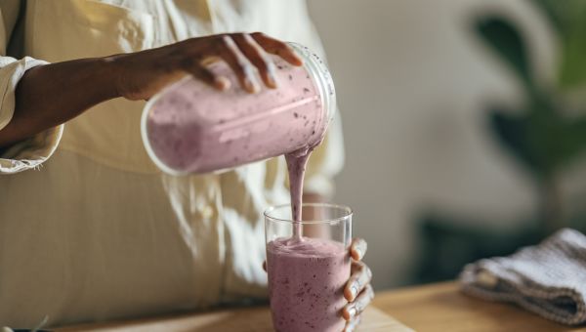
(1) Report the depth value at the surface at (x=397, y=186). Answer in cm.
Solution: 198.7 centimetres or so.
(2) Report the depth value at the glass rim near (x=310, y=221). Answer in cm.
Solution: 90.9 centimetres or so.
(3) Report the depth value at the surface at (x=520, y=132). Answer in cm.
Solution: 192.4 centimetres or so.
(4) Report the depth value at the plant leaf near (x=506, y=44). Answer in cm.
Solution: 188.1 centimetres or so.
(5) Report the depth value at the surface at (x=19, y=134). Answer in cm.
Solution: 87.3 centimetres or so.
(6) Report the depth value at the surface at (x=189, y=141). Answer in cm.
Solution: 74.2 centimetres or so.
